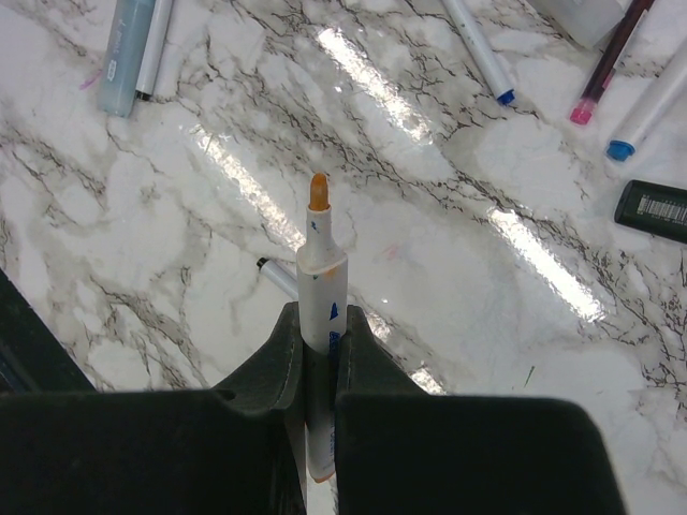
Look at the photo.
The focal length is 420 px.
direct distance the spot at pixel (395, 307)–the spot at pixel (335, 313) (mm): 159
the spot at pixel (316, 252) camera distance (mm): 96
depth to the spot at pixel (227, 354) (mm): 292
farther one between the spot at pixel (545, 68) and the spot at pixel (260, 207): spot at pixel (260, 207)
